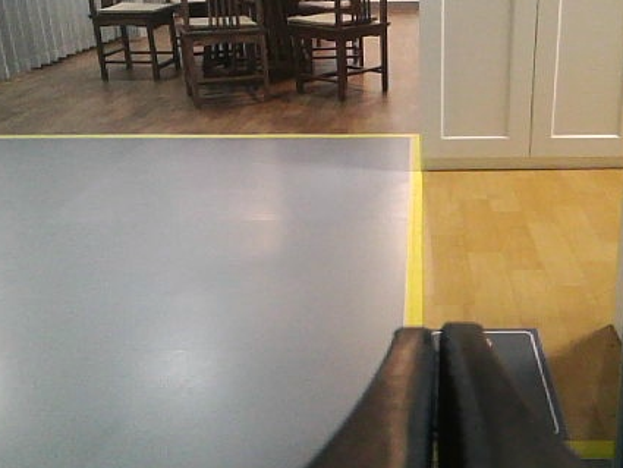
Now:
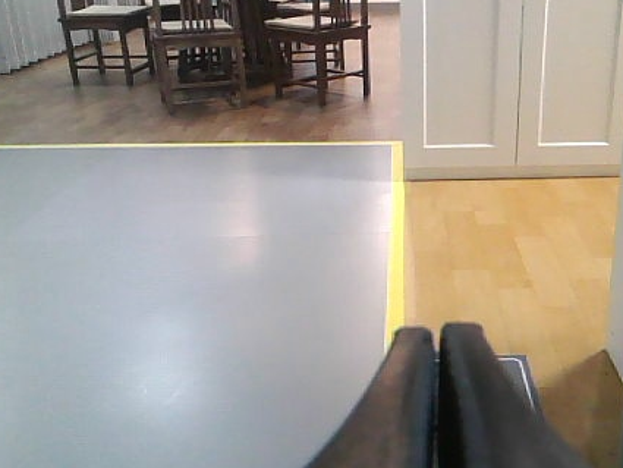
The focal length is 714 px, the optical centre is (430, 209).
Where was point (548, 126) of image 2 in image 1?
[561, 119]
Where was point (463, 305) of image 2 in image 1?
[478, 284]
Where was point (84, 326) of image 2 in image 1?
[125, 297]
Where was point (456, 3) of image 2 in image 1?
[473, 0]
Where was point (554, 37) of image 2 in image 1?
[568, 33]
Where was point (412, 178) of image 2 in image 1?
[430, 168]
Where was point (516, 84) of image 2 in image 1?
[531, 78]
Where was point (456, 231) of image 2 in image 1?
[471, 217]
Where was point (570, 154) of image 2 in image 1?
[583, 147]
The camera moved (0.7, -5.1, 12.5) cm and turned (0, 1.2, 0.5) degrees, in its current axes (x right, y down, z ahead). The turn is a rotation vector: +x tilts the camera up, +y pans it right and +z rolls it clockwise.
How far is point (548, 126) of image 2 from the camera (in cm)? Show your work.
Match in image 1: (561, 119)
Lens distortion: small
Corrected for the turn = (561, 119) rotated by (0, -1.2, -0.5) degrees = (545, 118)
Shift in y = 118 - 126 = -8 px, too small to triangulate
Depth by eye ~ 322.5 cm
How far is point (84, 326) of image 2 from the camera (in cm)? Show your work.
Match in image 1: (125, 297)
Lens distortion: small
Corrected for the turn = (125, 297) rotated by (0, -1.2, -0.5) degrees = (108, 301)
Shift in y = 301 - 326 = -25 px
Pixels from centre = 301 - 209 = 92 px
Depth = (focal length * move down - pixels from centre * move ahead) / shift = (714 * (-5.1) - 92 * 12.5) / (-25) = (-3641.4 - 1150) / (-25) = -4791.4 / (-25) = 191.7 cm
